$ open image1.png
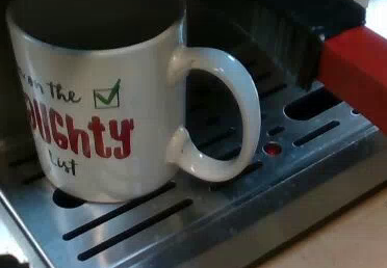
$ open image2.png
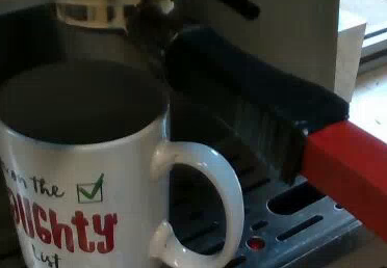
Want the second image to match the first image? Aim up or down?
Down
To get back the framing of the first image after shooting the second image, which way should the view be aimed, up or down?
Down
